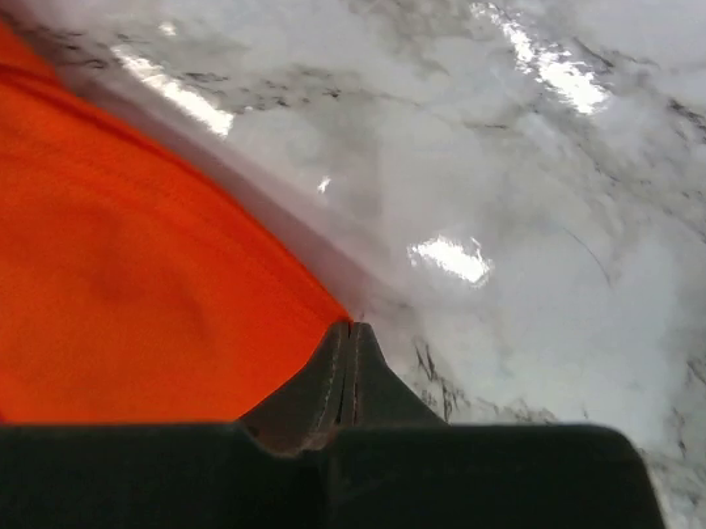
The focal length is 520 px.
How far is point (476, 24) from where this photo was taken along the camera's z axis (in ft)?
0.44

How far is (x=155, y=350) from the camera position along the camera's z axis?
0.17 m

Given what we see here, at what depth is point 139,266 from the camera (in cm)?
16.1

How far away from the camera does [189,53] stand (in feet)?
0.48

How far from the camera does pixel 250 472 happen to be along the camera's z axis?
42 millimetres

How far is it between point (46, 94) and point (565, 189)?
5.75 inches

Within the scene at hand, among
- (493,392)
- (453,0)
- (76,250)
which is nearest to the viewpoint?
(453,0)

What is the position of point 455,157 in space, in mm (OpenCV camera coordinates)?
(30, -32, 151)

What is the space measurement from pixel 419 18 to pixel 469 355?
11.3cm

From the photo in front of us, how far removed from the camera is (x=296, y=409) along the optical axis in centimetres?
8.6

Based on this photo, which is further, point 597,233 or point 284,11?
point 597,233

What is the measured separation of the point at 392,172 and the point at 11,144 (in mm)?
105

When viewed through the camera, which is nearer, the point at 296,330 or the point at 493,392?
the point at 296,330

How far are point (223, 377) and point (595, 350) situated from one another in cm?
13.1

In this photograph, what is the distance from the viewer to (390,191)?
0.16 meters

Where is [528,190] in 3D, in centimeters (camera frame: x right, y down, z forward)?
(5.3, -2.2, 15.4)

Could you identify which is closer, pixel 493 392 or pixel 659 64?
pixel 659 64

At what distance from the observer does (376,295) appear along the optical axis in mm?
178

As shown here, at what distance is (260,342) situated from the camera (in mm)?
171

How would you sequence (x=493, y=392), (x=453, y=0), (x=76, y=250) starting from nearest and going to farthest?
(x=453, y=0) → (x=76, y=250) → (x=493, y=392)

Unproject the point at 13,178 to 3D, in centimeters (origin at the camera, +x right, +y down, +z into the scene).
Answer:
(-9.5, -2.4, 14.6)

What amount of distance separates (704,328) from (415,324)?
99 mm
